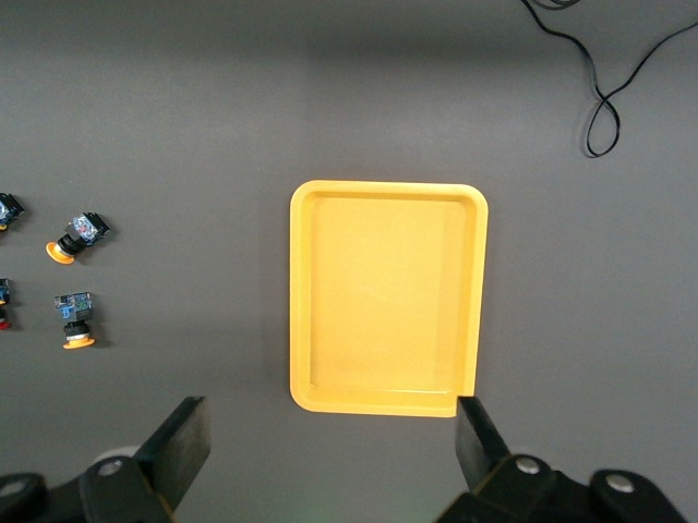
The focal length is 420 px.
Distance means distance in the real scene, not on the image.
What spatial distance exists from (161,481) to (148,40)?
0.634 m

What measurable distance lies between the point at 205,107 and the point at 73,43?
204 mm

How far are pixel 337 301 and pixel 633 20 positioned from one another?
0.545 metres

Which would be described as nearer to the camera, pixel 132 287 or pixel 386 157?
pixel 386 157

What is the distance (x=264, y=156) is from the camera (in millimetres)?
595

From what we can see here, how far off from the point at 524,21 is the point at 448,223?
0.930 feet

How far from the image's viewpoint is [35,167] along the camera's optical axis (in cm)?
61.4

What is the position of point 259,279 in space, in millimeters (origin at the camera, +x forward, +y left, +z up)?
(623, 137, -24)

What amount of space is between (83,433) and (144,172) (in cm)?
43.4

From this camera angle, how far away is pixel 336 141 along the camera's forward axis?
58.7 cm

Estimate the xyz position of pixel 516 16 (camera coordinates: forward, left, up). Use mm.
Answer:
(553, -217, 326)

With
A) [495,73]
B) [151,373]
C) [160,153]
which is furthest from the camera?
[151,373]

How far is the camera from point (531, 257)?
60.0 centimetres

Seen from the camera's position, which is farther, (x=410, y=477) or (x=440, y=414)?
(x=410, y=477)

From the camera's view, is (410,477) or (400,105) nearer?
(400,105)

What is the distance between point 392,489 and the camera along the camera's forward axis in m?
0.666

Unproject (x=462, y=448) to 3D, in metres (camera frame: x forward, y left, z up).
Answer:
(0.139, -0.037, -0.061)

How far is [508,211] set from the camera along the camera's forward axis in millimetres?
592

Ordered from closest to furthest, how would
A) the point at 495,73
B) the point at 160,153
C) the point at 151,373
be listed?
the point at 495,73 < the point at 160,153 < the point at 151,373

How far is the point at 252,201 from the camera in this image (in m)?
0.606

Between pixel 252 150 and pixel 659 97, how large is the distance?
1.827 ft

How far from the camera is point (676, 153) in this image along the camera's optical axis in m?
0.570

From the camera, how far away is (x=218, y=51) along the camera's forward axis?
0.577m
